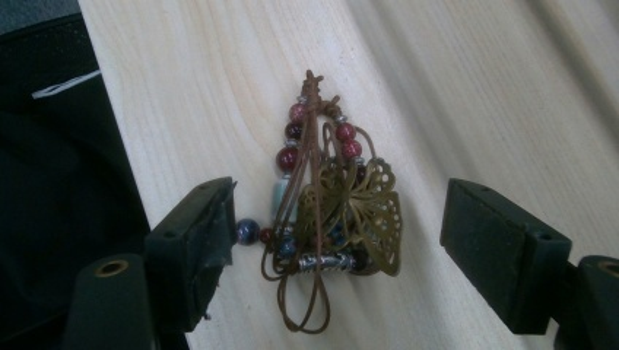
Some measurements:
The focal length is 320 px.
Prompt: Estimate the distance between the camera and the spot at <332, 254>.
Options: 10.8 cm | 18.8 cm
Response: 10.8 cm

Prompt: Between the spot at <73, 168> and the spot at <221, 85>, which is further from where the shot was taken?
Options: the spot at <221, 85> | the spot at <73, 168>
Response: the spot at <73, 168>

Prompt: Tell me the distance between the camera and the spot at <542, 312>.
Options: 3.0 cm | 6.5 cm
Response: 6.5 cm

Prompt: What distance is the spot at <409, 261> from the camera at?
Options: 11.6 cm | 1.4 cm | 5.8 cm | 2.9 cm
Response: 11.6 cm

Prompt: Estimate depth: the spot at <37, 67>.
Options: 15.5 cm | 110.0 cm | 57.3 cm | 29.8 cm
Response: 29.8 cm

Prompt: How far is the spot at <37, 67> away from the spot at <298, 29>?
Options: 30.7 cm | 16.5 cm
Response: 30.7 cm

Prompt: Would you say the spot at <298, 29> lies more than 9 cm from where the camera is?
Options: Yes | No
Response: Yes

